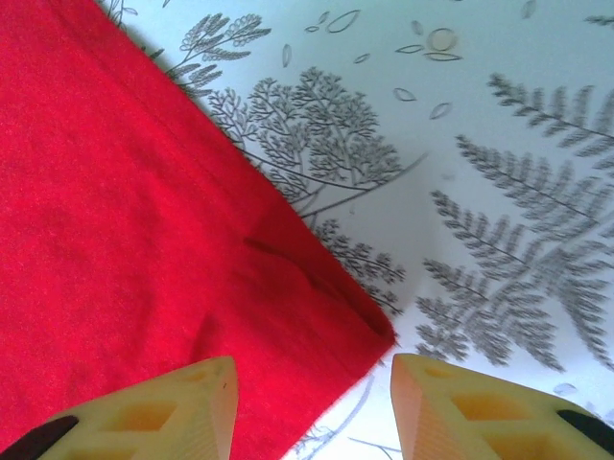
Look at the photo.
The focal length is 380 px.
What's the depth to the spot at pixel [549, 57]?
10.6 centimetres

Depth reading at the spot at pixel [451, 286]?
11.3 centimetres

How far from the spot at pixel [549, 57] is the spot at pixel [208, 70]?
10.8 centimetres

the depth at the spot at pixel [329, 198]?
12.2 centimetres

what depth is the spot at pixel [318, 251] at
12.2 centimetres

Can you tell me which is farther away, the spot at pixel [498, 248] or the spot at pixel [188, 354]?
The spot at pixel [188, 354]

Estimate, in the real 3D scene, the distance from the spot at pixel [318, 251] to the spot at pixel [188, 354].
6.0 centimetres

In the actual world, the spot at pixel [329, 198] is how far from the spot at pixel [498, 248]?
5.3 centimetres

